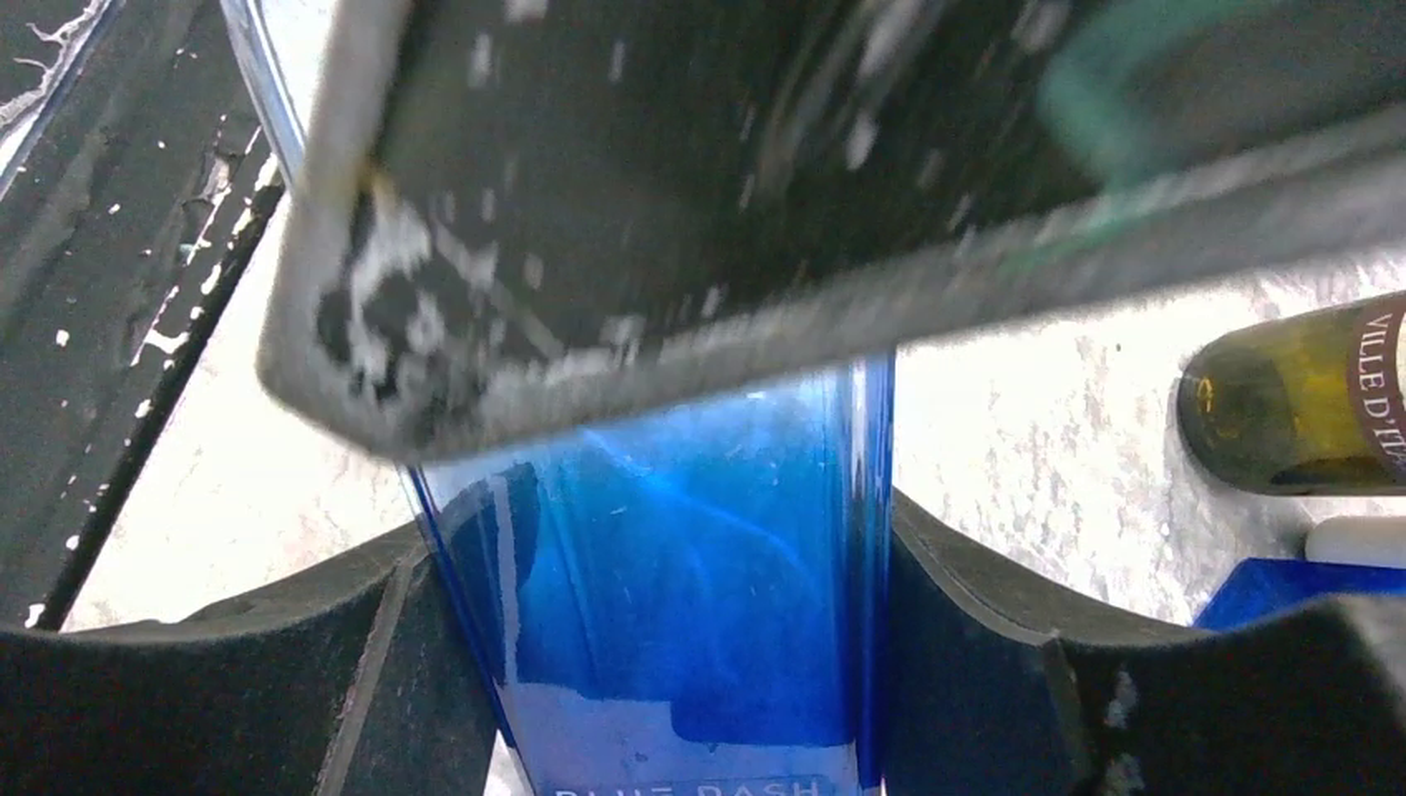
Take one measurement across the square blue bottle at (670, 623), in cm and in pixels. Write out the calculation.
Physical span ~ 5.6 cm
Opposite edges: (483, 669), (886, 572)
Span in the image = sqrt((886 - 483)**2 + (669 - 572)**2) = 415 px
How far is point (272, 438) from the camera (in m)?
0.219
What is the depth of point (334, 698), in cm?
7.2
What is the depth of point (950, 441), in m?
0.282
